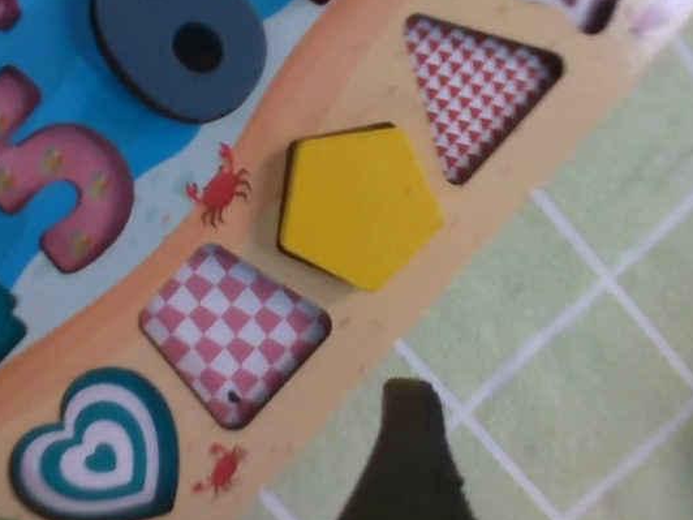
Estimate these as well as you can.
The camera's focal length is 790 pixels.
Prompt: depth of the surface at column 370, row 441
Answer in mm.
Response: The surface at column 370, row 441 sits about 192mm away.

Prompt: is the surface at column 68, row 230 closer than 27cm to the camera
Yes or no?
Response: Yes

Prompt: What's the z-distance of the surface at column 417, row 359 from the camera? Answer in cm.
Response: About 19.2cm from the camera.

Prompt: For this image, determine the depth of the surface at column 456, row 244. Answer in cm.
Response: It's about 18.1cm away.

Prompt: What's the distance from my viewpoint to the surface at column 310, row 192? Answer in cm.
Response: The surface at column 310, row 192 sits about 16.4cm away.

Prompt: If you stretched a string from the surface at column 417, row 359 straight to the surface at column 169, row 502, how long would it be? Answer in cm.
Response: Around 6.6cm.

